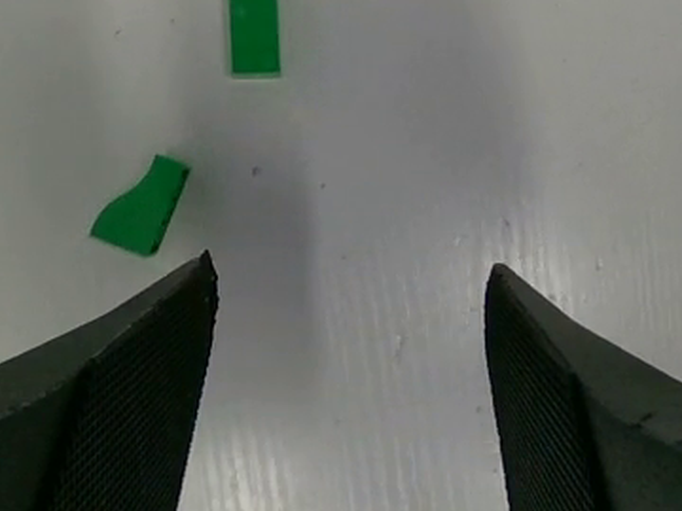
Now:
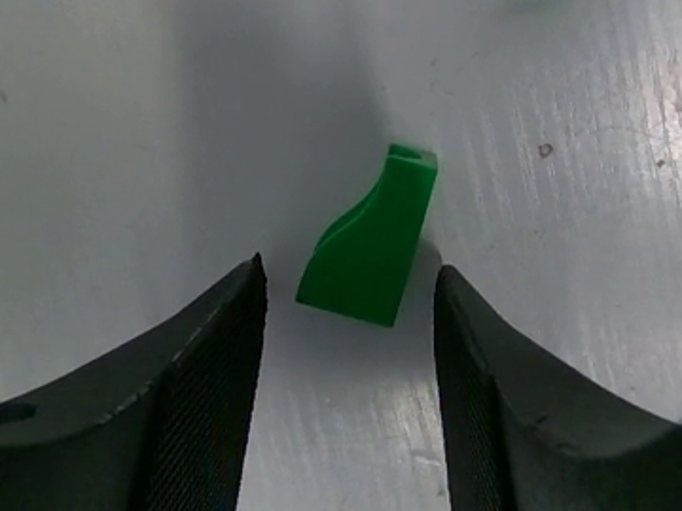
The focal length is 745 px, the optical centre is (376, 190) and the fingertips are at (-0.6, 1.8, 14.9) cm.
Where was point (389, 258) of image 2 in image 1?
[151, 217]
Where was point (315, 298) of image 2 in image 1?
[101, 234]
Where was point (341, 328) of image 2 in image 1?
[116, 258]
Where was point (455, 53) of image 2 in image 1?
[207, 109]
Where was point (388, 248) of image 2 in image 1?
[152, 211]
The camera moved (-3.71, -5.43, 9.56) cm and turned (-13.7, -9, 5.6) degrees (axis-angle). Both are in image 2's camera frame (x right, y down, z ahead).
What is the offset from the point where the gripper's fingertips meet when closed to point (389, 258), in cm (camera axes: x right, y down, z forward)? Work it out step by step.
Same point in image 1: (151, 217)
Lens distortion: small
With the camera's turn undone = (151, 217) rotated by (13.7, 9, -5.6) degrees = (266, 55)
Shift in y = 55 − 258 = -203 px
Pixels from centre = 55 − 190 = -135 px
Depth = (focal length × move down − pixels from centre × move ahead) / shift = (745 × (-5.43) − (-135) × 9.56) / (-203) = (-4045.35 − (-1290.6)) / (-203) = -2754.75 / (-203) = 13.6 cm
Right of the camera = (x − centre x) × depth / focal length = (389 − 376) × 13.6 / 745 = 0.2 cm
Down from the camera = (y − centre y) × depth / focal length = (258 − 190) × 13.6 / 745 = 1.2 cm
From the fingertips = (right, down, depth) − fingertips = (0.2, 1.2, 13.6) − (-0.6, 1.8, 14.9) = (0.8, -0.6, -1.3) cm
Would the fingertips close on that exact spot? maybe
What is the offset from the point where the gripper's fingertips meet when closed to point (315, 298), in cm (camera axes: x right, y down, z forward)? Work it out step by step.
Same point in image 1: (101, 234)
Lens distortion: small
With the camera's turn undone = (101, 234) rotated by (13.7, 9, -5.6) degrees = (223, 77)
Shift in y = 77 − 298 = -221 px
Pixels from centre = 77 − 190 = -113 px
Depth = (focal length × move down − pixels from centre × move ahead) / shift = (745 × (-5.43) − (-113) × 9.56) / (-221) = (-4045.35 − (-1080.28)) / (-221) = -2965.07 / (-221) = 13.4 cm
Right of the camera = (x − centre x) × depth / focal length = (315 − 376) × 13.4 / 745 = -1.1 cm
Down from the camera = (y − centre y) × depth / focal length = (298 − 190) × 13.4 / 745 = 1.9 cm
From the fingertips = (right, down, depth) − fingertips = (-1.1, 1.9, 13.4) − (-0.6, 1.8, 14.9) = (-0.5, 0.1, -1.5) cm
Would the fingertips close on that exact spot? maybe
